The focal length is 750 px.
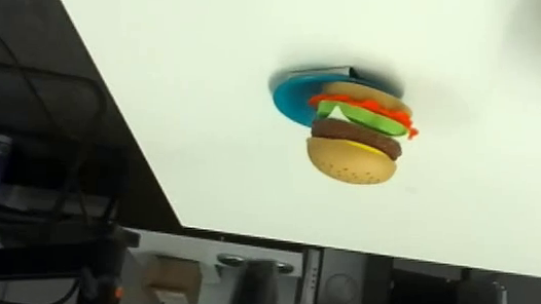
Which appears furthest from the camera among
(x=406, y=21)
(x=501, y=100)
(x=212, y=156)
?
(x=212, y=156)

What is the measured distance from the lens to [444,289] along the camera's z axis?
2.309 meters

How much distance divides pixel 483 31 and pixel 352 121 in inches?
4.38

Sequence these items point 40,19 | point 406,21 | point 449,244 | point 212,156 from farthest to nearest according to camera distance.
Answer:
point 40,19 → point 449,244 → point 212,156 → point 406,21

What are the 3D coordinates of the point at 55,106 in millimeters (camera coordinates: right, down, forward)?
(-594, -125, 2162)

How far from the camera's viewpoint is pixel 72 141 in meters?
2.360

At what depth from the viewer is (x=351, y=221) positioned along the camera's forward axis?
893 millimetres

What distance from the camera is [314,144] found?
539mm

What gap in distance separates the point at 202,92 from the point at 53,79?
1.449 m

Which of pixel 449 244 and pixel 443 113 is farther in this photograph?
pixel 449 244

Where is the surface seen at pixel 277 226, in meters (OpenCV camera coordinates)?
(0.009, 0.096, 0.964)

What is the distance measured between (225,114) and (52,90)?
4.917 ft

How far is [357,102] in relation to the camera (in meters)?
0.531

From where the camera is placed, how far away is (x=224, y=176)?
811 millimetres

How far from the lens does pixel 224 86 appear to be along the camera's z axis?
2.019 feet

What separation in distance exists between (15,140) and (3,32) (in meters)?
0.596

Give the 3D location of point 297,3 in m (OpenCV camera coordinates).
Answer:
(0.018, -0.095, 0.490)

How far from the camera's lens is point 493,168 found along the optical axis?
682 mm

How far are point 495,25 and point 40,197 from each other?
7.126 feet

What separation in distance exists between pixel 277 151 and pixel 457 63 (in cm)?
24.7

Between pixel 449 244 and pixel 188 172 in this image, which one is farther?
pixel 449 244

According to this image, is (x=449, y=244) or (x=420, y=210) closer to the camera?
(x=420, y=210)

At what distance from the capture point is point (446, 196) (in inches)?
30.27
